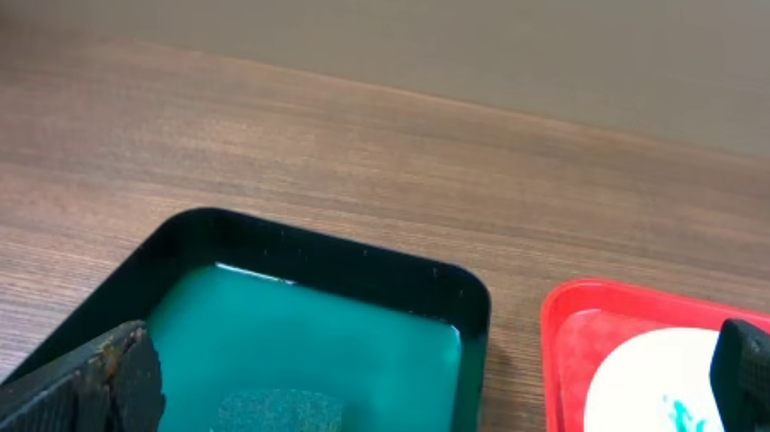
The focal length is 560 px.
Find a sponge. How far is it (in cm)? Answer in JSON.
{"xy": [279, 424], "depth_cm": 22.7}
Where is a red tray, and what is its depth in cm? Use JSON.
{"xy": [574, 361], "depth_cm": 32.0}
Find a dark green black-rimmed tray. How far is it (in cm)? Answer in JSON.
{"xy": [320, 308], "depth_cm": 32.2}
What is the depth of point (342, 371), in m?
0.29
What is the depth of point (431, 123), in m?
0.56
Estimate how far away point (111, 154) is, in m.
0.42
